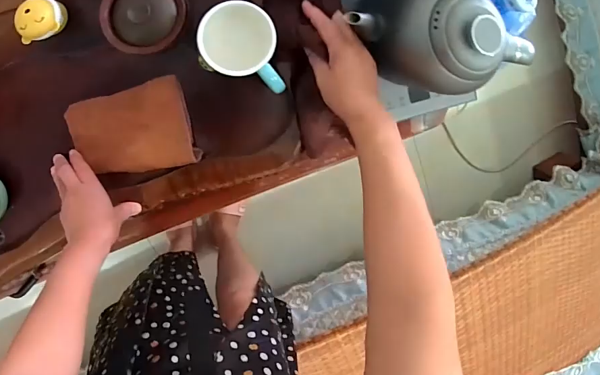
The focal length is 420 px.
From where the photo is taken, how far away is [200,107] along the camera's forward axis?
682 millimetres

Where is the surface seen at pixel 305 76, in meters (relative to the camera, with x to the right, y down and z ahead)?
(0.010, -0.145, 0.531)

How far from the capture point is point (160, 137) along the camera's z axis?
493mm

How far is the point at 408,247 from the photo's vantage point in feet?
1.133

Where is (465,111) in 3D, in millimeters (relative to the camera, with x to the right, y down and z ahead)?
(476, -223, 1101)

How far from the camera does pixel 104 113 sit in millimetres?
481

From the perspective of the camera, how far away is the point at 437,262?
34.5 centimetres

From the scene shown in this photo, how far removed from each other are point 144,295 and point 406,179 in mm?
515

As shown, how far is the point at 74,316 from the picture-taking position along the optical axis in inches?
13.41

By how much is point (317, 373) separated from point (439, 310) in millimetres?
566

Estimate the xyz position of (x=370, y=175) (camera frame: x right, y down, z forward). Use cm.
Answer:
(7.0, -1.2, 40.6)

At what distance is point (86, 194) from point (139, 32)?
207mm

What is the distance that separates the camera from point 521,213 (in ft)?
3.240

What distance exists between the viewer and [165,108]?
0.492 metres

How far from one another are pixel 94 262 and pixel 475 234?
0.900 m

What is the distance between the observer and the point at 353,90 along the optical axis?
427 mm
